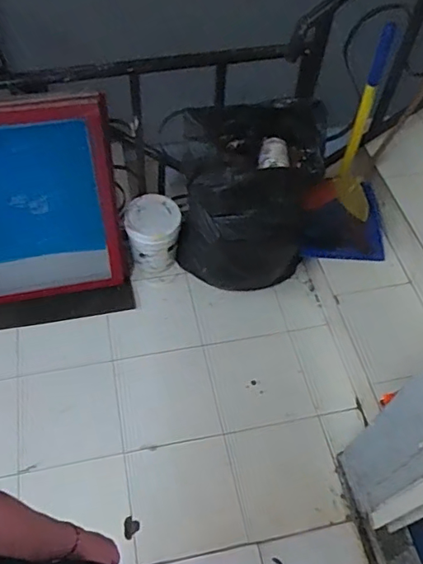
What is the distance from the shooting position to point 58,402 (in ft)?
5.68

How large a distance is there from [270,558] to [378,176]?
1.28m

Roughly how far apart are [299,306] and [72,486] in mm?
1001

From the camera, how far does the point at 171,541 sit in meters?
1.47

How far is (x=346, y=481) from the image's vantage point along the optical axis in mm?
1599

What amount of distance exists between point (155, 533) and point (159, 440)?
0.28 m

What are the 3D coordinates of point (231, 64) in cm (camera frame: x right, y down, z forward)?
(6.1, -66.9, 155.1)

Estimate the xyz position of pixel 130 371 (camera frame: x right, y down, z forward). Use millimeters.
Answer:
(-288, 318, 1802)

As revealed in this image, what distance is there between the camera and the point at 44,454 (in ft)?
5.31

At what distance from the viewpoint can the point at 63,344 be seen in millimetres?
1852

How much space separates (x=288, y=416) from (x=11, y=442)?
35.81 inches

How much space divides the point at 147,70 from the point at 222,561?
1.44 m

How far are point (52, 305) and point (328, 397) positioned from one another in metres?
1.05

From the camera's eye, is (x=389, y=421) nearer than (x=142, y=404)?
Yes

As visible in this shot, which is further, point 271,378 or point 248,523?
point 271,378

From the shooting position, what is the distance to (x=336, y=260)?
185.7 cm

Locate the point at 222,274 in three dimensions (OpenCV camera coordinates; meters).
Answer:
(0.039, -0.026, 1.889)

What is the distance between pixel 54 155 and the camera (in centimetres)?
156.0

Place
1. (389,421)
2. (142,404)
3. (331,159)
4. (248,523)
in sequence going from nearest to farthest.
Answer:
(389,421) < (248,523) < (142,404) < (331,159)

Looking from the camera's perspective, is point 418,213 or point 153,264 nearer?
point 418,213

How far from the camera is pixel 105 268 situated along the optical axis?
1873 mm

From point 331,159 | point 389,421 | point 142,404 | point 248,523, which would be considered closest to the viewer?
point 389,421

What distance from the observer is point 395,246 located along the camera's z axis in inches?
70.79
